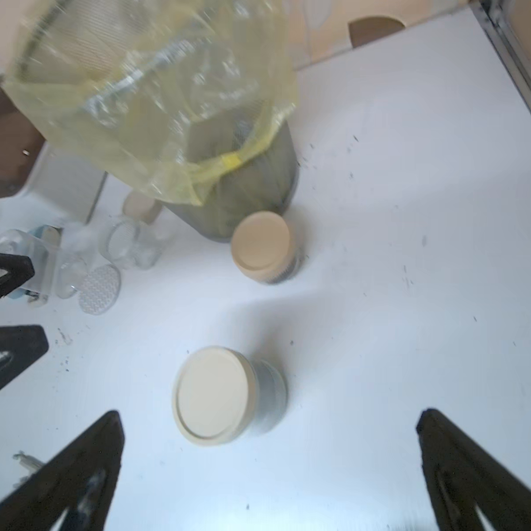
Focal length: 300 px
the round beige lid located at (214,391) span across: 83 millimetres
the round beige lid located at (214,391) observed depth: 277 millimetres
